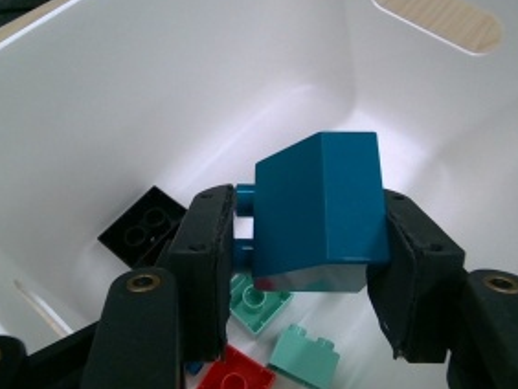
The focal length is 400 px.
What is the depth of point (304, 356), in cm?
21.0
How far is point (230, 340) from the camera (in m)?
0.231
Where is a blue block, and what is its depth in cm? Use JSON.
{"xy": [316, 197], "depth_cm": 9.2}
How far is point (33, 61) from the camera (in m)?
0.153
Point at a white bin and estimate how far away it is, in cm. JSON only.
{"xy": [175, 76], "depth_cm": 22.5}
